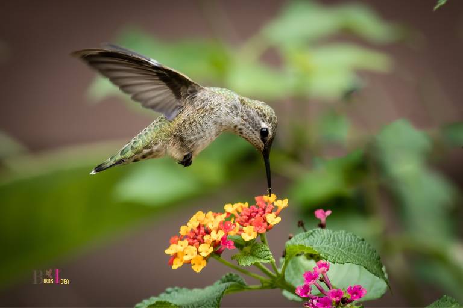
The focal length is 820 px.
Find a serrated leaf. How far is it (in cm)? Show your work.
Position in the image: (337, 277)
Opposite edges: (287, 267), (387, 286)
Apparent size = sqrt((387 - 287)^2 + (286 - 267)^2) = 102 px
Real size: about 3.9 cm
Depth = focal length * real size / apparent size = 820 * 3.9 / 102 = 31.4 cm
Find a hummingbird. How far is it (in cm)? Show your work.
Position in the image: (178, 110)
Opposite edges: (73, 55), (270, 145)
Apparent size = sqrt((270 - 73)^2 + (145 - 55)^2) = 217 px
Real size: about 8.1 cm
Depth = focal length * real size / apparent size = 820 * 8.1 / 217 = 30.6 cm
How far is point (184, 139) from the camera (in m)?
0.307
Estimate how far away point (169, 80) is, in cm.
30.4
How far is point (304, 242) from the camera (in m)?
0.274
